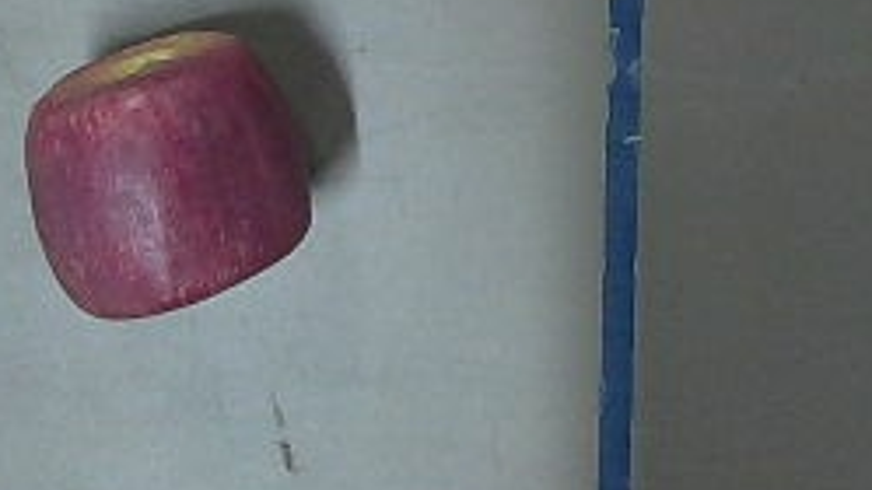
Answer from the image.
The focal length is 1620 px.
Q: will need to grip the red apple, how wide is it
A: Approximately 7.7 cm.
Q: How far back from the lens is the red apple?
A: It's roughly 44.1 cm from the lens.
